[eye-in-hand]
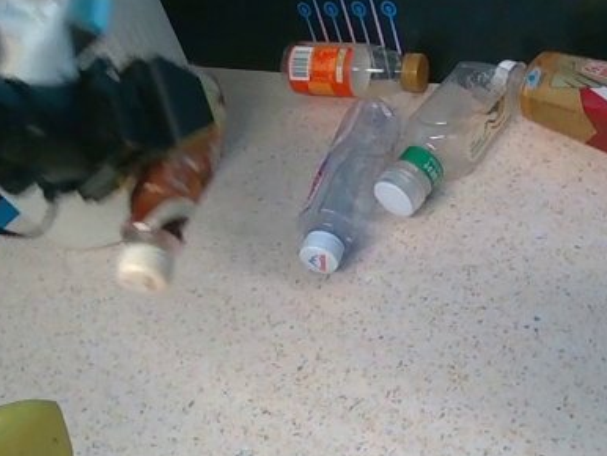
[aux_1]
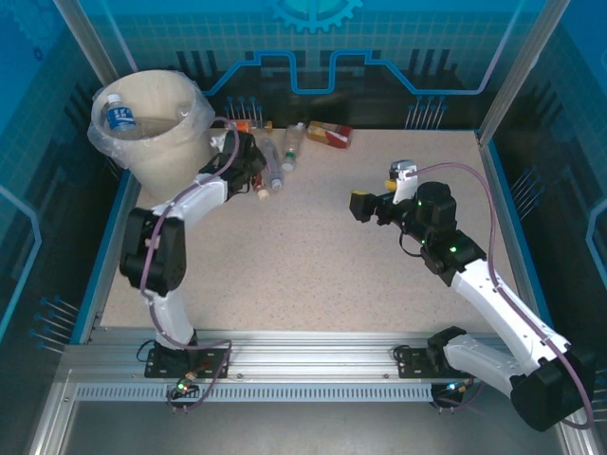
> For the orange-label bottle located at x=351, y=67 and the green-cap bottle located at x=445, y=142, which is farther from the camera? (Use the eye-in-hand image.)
orange-label bottle
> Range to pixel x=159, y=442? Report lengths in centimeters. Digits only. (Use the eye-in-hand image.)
45.1
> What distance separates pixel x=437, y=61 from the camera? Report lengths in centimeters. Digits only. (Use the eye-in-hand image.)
62.9
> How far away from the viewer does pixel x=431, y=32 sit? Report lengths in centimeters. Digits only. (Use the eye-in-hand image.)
60.8
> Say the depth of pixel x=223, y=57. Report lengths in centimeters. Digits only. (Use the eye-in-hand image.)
82.3
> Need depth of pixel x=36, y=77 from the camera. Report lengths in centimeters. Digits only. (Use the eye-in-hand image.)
36.3
